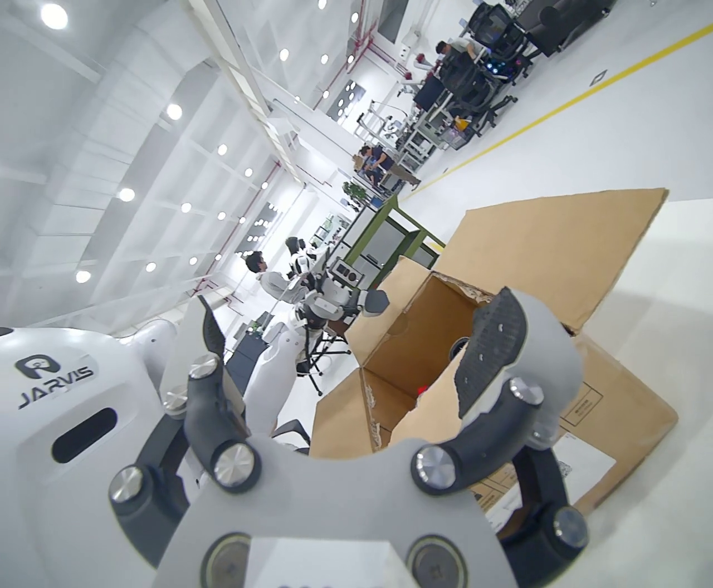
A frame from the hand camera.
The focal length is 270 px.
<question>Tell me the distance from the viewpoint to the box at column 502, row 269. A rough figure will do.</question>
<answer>29 cm</answer>
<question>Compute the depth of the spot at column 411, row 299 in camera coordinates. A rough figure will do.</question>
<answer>49 cm</answer>
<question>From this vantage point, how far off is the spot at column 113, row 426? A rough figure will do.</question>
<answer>27 cm</answer>
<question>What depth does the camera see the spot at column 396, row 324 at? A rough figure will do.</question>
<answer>50 cm</answer>
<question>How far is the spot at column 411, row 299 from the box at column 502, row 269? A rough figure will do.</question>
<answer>21 cm</answer>
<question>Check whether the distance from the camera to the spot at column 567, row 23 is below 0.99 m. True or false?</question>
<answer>false</answer>
